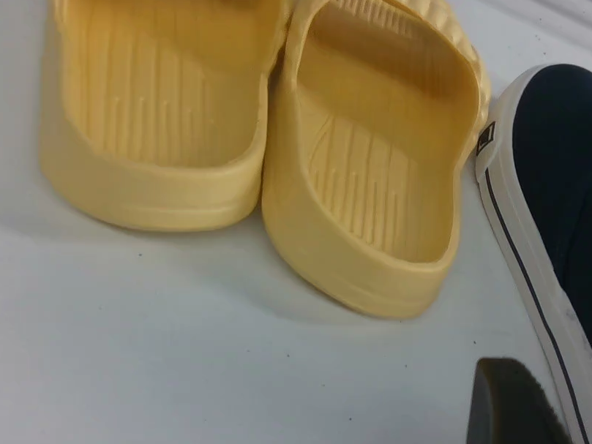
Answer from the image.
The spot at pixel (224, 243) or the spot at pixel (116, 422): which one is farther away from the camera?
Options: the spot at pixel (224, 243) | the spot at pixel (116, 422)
the spot at pixel (224, 243)
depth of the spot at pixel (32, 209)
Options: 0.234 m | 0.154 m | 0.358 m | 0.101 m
0.234 m
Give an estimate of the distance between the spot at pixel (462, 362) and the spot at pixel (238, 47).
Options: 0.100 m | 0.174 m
0.174 m
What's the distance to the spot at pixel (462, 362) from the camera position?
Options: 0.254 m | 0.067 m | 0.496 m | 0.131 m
0.254 m
